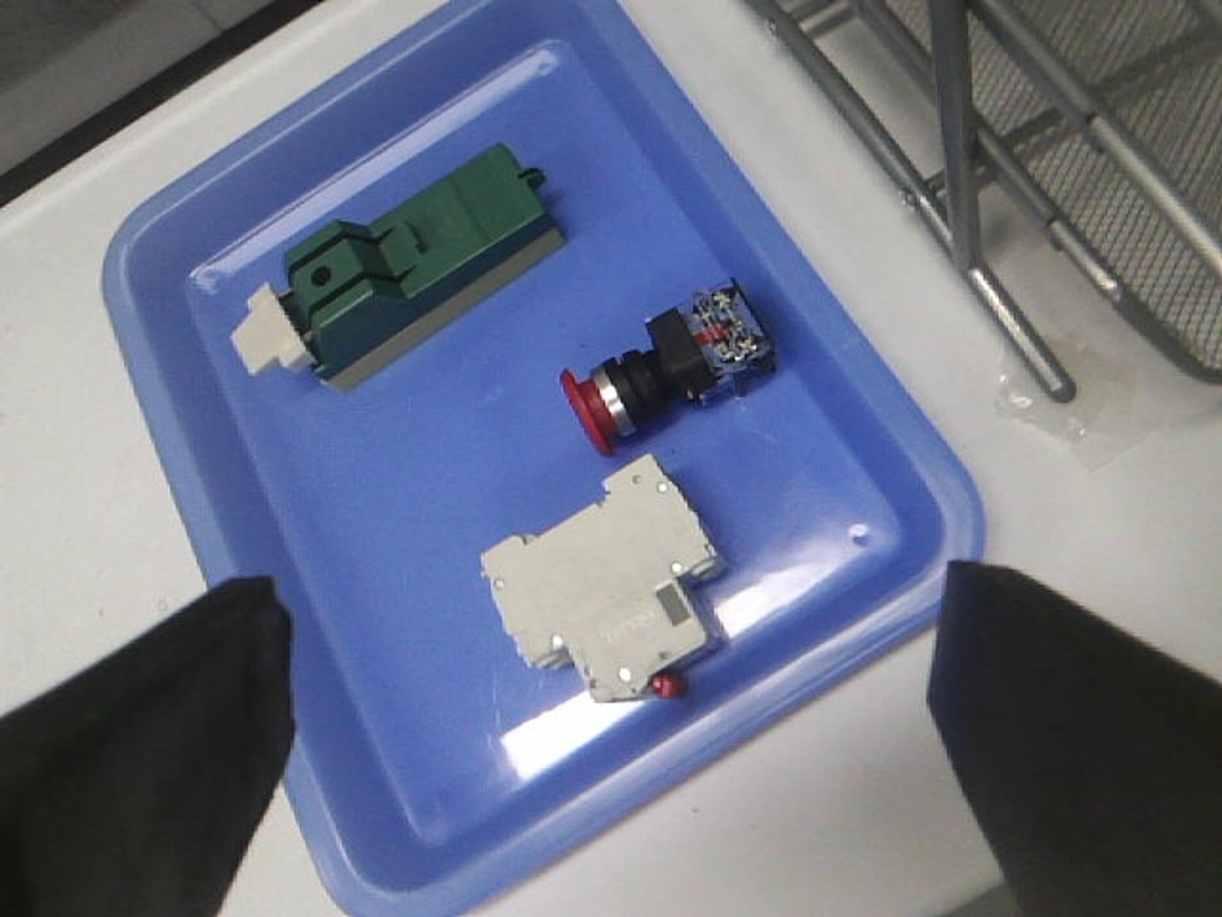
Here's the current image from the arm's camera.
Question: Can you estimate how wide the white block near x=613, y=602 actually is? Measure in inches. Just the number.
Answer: 2.9

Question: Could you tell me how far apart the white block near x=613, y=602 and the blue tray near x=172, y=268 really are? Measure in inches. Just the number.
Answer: 10.2

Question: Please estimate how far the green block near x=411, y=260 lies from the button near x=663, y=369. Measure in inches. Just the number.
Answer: 4.4

